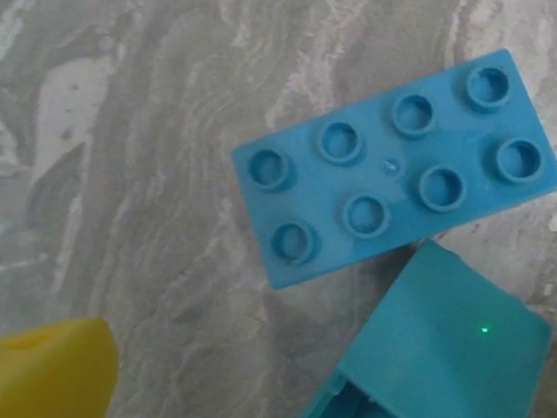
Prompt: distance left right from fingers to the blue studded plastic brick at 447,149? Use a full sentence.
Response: Measured sideways from the fingers, the position of the blue studded plastic brick at 447,149 is 1.8 cm to the right.

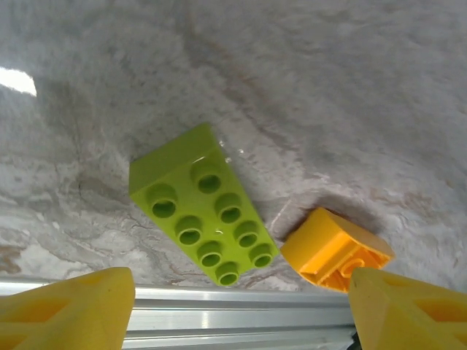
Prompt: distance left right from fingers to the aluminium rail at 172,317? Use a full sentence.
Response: Measured sideways from the fingers, the position of the aluminium rail at 172,317 is 4.0 cm to the left.

